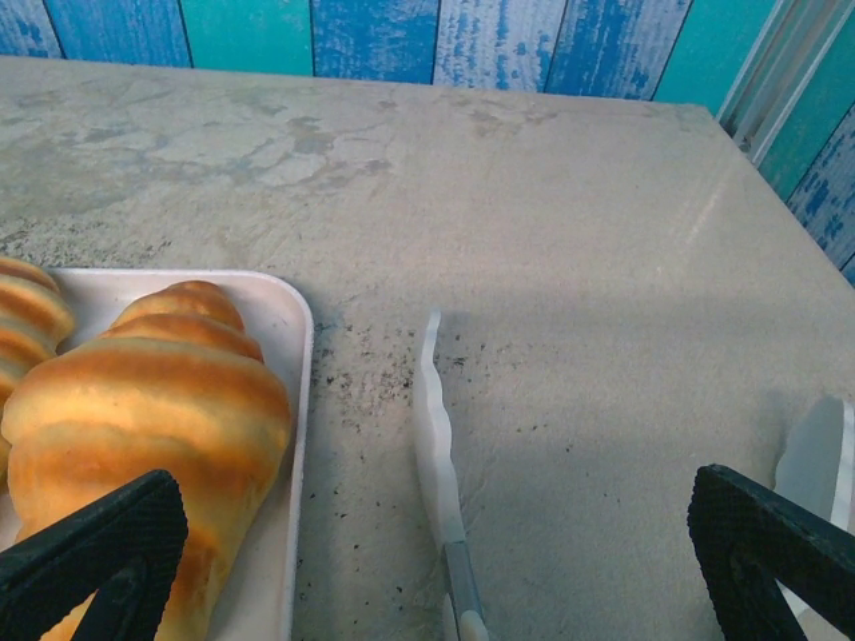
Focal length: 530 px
- planar TCP move to the white toy knife @ [461, 608]: right by 0.7 centimeters, then down by 6.0 centimeters
- lateral correction for the croissant @ [174, 393]: left
- approach-axis distance from fingertips to the white toy knife @ [461, 608]: 1.8 centimeters
- gripper advance to level with the croissant @ [174, 393]: 4.9 centimeters
